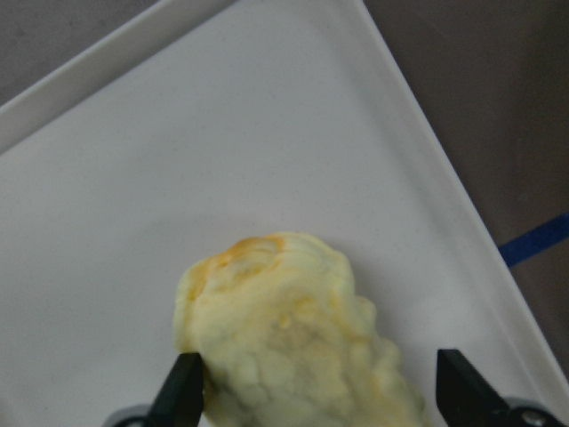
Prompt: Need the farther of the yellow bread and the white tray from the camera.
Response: The white tray

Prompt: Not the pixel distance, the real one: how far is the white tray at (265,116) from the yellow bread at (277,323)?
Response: 3.1 inches

